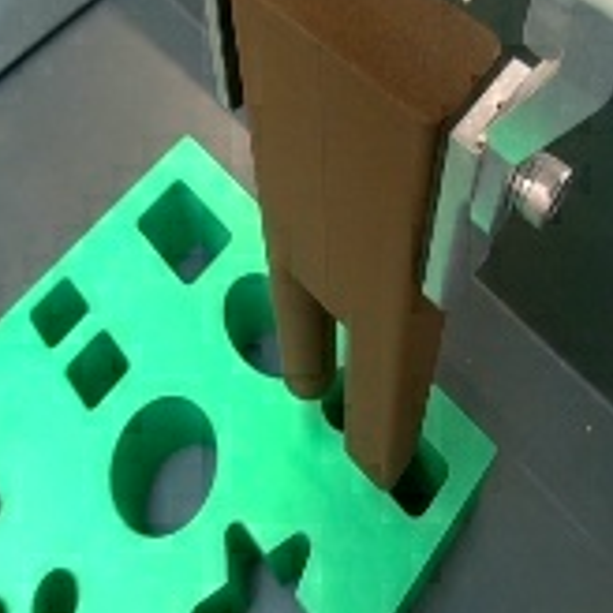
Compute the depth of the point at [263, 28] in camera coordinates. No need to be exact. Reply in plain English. 13 centimeters.
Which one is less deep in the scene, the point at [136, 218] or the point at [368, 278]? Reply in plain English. The point at [368, 278].
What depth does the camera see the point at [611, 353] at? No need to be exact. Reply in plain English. The depth is 31 centimeters.
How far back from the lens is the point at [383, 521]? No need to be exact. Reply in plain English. That's 26 centimeters.
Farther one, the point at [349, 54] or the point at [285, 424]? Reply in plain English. The point at [285, 424] is further.
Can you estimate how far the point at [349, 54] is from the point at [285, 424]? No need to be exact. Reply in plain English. Around 19 centimeters, point to point.
